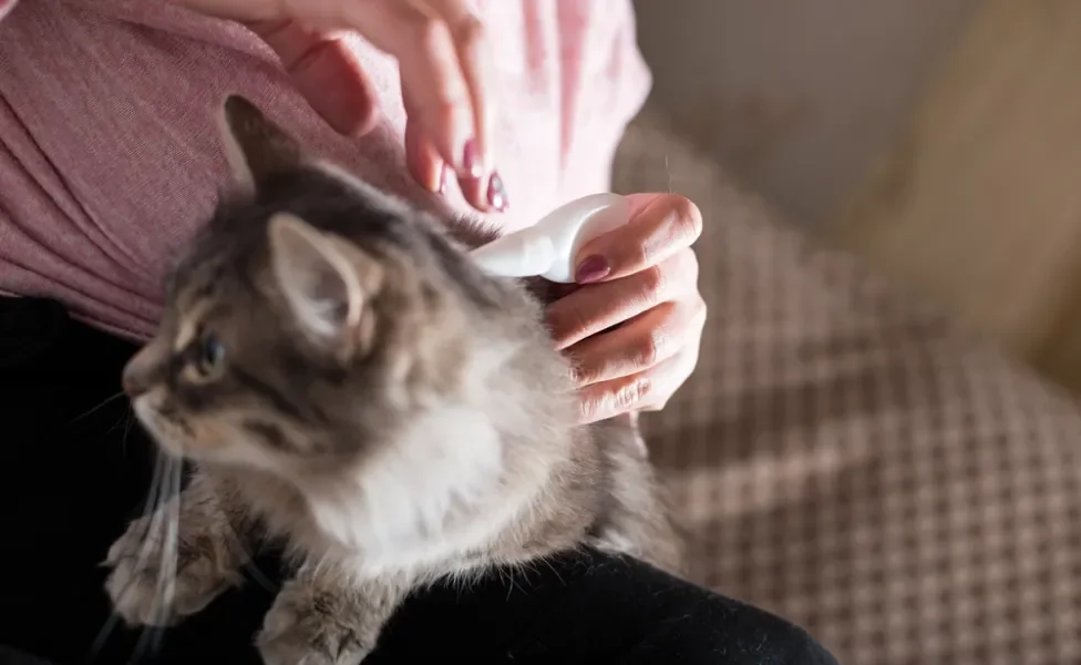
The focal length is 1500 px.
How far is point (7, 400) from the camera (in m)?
0.54
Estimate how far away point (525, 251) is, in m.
0.50
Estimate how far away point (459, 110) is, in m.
0.50
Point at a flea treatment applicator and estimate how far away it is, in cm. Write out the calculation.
Pixel: (554, 239)
Opposite edges: (484, 270), (628, 205)
Size in the image = √((628 − 484)² + (270 − 205)²) = 158 px
Physical size ≈ 5.4 cm
Depth = focal length × physical size / size in the image = 1500 × 5.4 / 158 = 51.3 cm
